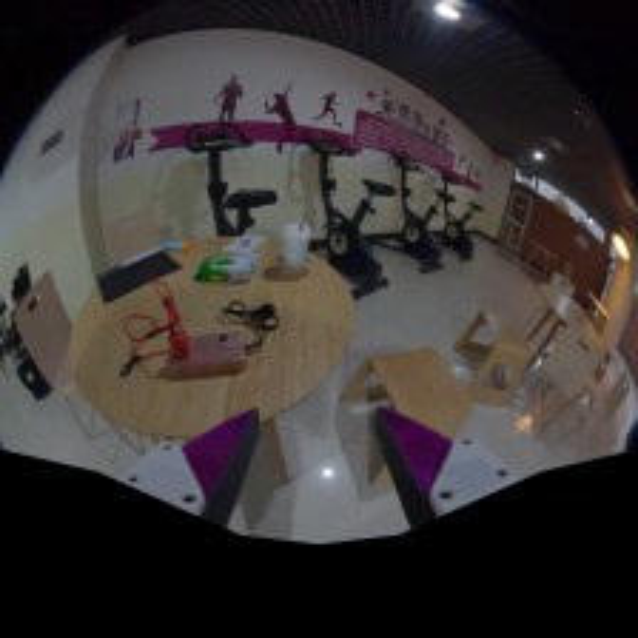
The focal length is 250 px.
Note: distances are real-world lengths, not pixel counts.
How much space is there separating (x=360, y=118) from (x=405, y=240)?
177.5 cm

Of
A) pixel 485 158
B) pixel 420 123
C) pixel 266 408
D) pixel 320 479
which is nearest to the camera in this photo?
pixel 266 408

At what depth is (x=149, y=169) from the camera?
4.570 ft

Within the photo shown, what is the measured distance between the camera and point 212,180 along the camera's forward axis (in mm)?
1527

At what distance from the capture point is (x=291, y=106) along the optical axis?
5.627ft

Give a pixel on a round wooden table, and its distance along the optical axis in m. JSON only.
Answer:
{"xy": [297, 365], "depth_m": 0.495}

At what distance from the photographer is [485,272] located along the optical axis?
347.2cm

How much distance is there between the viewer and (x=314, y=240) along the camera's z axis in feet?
9.47

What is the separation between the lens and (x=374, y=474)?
95.2 cm

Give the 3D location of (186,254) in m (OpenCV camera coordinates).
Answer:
(-0.516, -0.246, 0.850)

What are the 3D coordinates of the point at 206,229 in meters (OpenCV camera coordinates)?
(-1.069, -0.843, 2.086)

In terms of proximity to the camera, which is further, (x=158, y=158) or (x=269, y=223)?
(x=269, y=223)

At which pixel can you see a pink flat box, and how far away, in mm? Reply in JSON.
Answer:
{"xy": [206, 351], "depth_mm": 448}

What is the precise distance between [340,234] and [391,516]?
7.208 ft

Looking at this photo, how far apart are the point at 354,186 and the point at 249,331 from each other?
109.64 inches

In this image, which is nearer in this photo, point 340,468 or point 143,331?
point 143,331

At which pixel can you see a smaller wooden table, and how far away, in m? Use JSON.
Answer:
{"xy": [428, 385], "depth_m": 0.906}

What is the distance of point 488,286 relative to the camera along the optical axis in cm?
302.2

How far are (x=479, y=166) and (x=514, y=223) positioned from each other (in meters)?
2.18

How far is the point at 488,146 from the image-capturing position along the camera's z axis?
3.88 meters

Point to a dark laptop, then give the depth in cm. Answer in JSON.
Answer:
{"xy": [138, 272], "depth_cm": 69.8}

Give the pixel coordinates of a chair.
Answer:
[41, 334]
